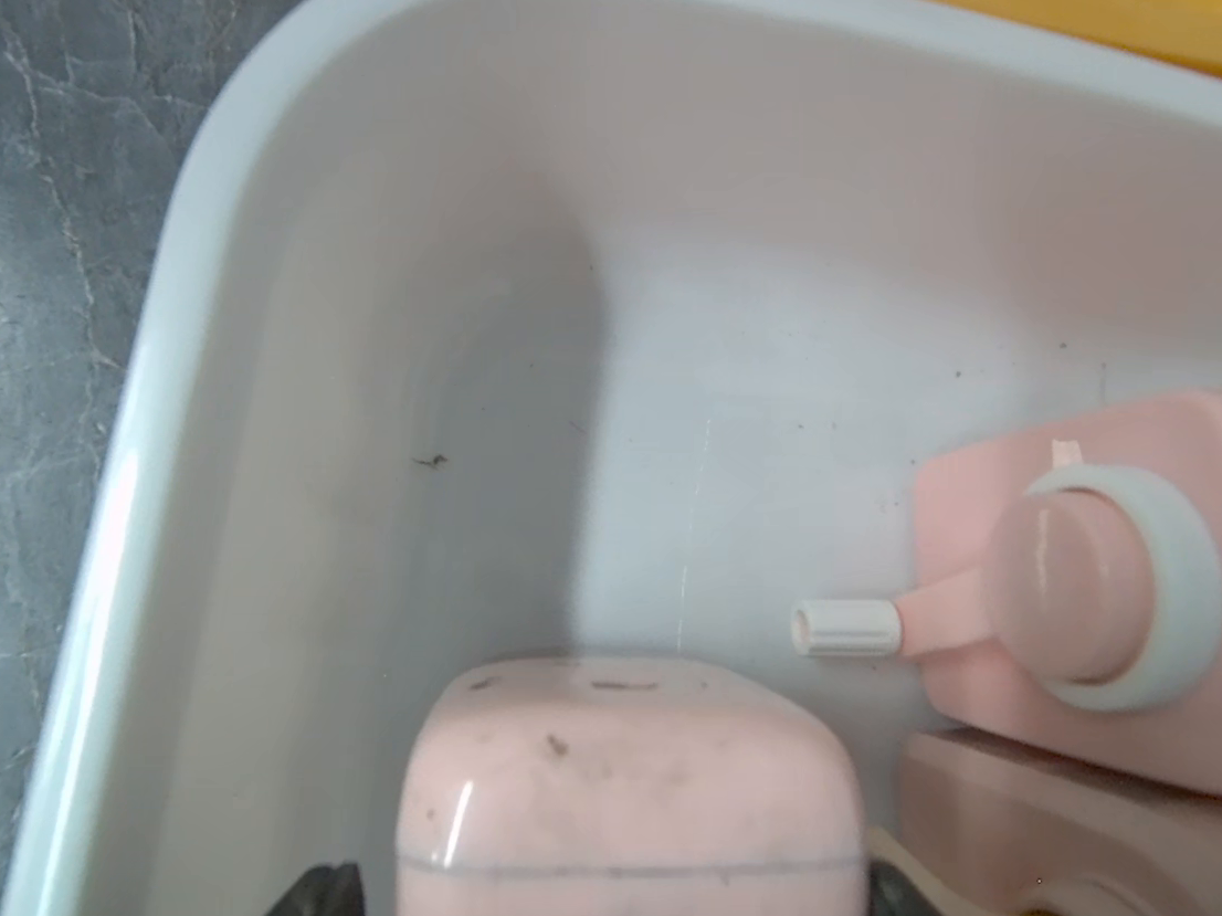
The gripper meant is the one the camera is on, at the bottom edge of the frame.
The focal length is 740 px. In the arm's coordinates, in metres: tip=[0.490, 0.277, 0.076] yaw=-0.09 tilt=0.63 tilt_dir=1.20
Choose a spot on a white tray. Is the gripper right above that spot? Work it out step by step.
White tray: at (640, 235)
Going straight down, the gripper lands at: (604, 901)
Offset right in the picture: about 0.016 m
Offset up in the picture: about 0.104 m
Picture right, in the arm's axes = (cos(yaw), sin(yaw)) = (cos(-0.09), sin(-0.09)) = (0.996, -0.090)
Picture up, in the arm's axes = (-sin(yaw), cos(yaw)) = (0.090, 0.996)
Move = offset right * picture right + offset up * picture up = 0.016 * (0.996, -0.090) + 0.104 * (0.090, 0.996) = (0.025, 0.102) m
New position = tip + move = (0.490, 0.277) + (0.025, 0.102) = (0.515, 0.379) m
Length of the move = sqrt(0.025^2 + 0.102^2) = 0.105 m
Lined up (within 0.02 m)? 0.105 >= 0.02, so no
